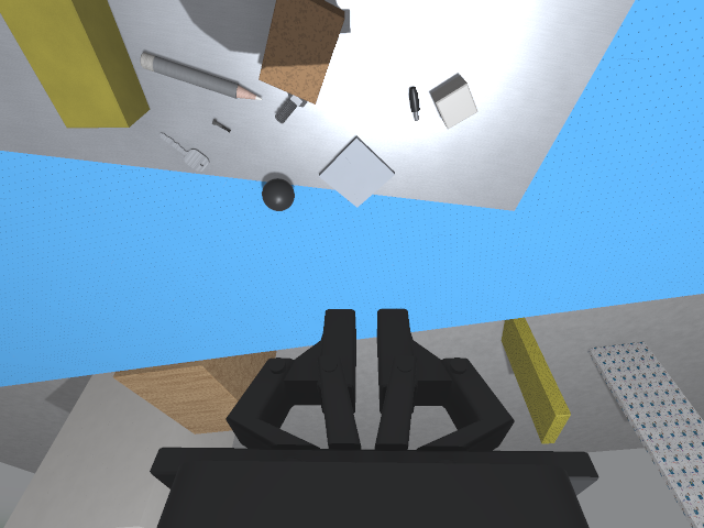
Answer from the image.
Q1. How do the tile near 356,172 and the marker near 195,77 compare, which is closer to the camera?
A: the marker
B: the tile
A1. A

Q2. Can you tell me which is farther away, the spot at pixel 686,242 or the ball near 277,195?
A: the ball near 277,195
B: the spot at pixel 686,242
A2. B

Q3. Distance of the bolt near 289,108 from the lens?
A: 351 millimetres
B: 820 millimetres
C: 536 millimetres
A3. A

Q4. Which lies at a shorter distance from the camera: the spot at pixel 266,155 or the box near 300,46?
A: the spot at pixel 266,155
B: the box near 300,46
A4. B

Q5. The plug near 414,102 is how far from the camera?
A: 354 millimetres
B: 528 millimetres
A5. A

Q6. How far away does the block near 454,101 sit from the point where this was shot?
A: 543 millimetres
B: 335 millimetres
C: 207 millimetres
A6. B

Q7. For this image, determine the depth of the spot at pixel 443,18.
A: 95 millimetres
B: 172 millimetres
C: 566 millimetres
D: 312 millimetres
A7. D

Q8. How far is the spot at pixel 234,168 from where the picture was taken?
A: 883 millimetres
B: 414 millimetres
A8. B

